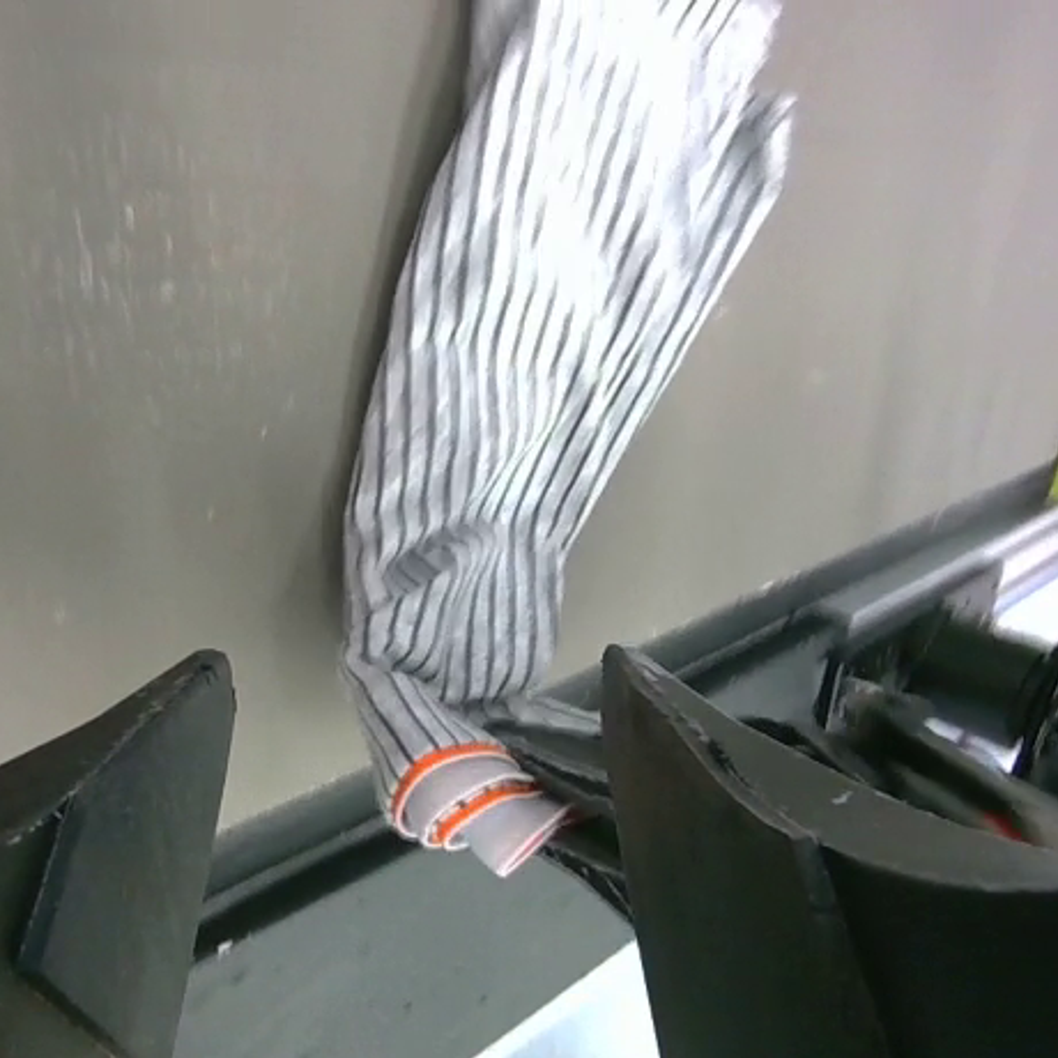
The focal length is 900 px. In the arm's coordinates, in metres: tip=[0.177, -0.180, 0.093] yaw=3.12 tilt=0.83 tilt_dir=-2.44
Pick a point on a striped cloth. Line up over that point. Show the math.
Striped cloth: pixel (612, 171)
Going straight down, the gripper lands at: (190, 538)
Gap right in the picture ≈ 0.118 m
Gap up in the picture ≈ 0.081 m
Picture right, in the arm's axes = (cos(yaw), sin(yaw)) = (cos(3.12), sin(3.12)) = (-1.000, 0.022)
Picture up, in the arm's axes = (-sin(yaw), cos(yaw)) = (-0.022, -1.000)
Move = gap right · picture right + gap up · picture up = 0.118 · (-1.000, 0.022) + 0.081 · (-0.022, -1.000) = (-0.120, -0.078) m
New position = tip + move = (0.177, -0.180) + (-0.120, -0.078) = (0.057, -0.258) m
Distance to move = √((-0.120)² + (-0.078)²) = 0.143 m
Lined up before moving (within 0.02 m)? 0.143 ≥ 0.02, so no
